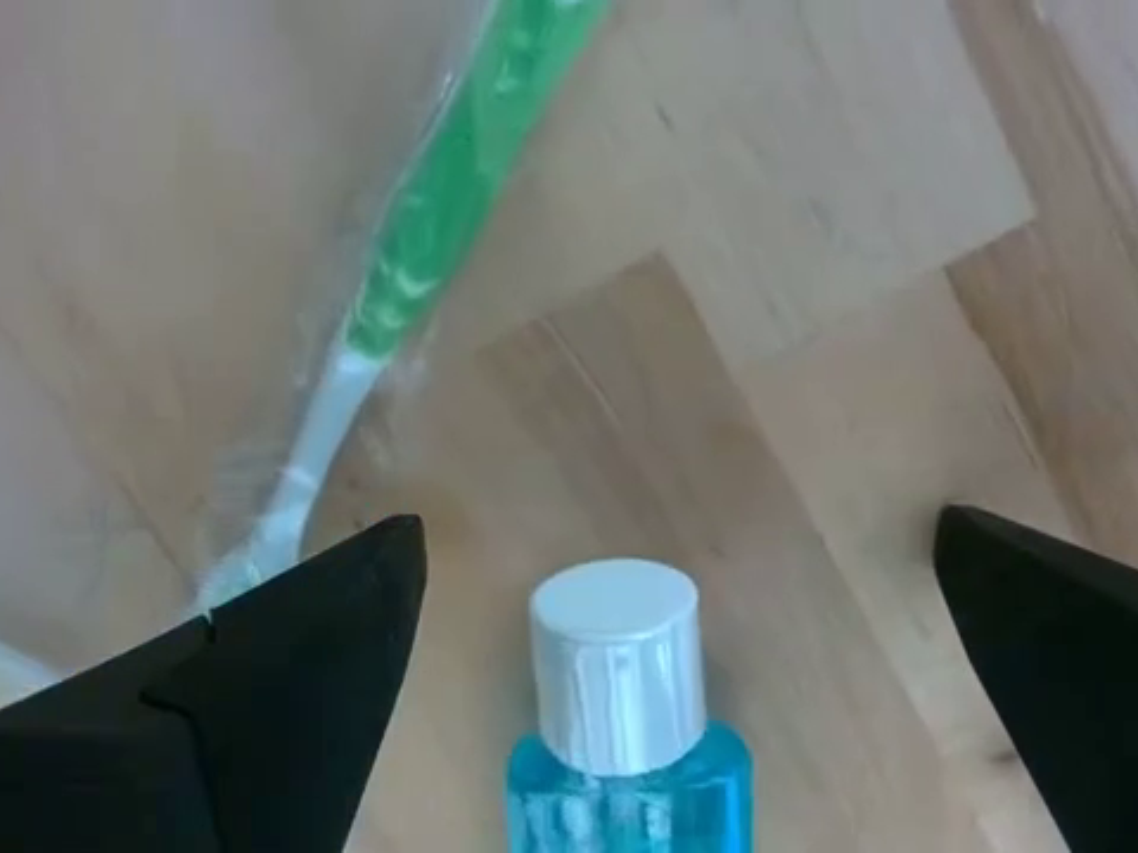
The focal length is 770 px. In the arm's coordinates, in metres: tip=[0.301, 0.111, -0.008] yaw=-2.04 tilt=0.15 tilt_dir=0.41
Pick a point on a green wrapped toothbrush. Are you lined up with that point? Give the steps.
Green wrapped toothbrush: at (423, 249)
Going straight down, the gripper lands at: (700, 545)
Offset right in the image ≈ -0.038 m
Offset up in the image ≈ 0.041 m
Image right, in the arm's axes = (cos(yaw), sin(yaw)) = (cos(-2.04), sin(-2.04)) = (-0.452, -0.892)
Image up, in the arm's axes = (-sin(yaw), cos(yaw)) = (0.892, -0.452)
Move = offset right × image right + offset up × image up = -0.038 × (-0.452, -0.892) + 0.041 × (0.892, -0.452) = (0.054, 0.015) m
New position = tip + move = (0.301, 0.111) + (0.054, 0.015) = (0.355, 0.126) m
Distance to move = √(0.054² + 0.015²) = 0.056 m
Lined up (within 0.02 m)? 0.056 ≥ 0.02, so no
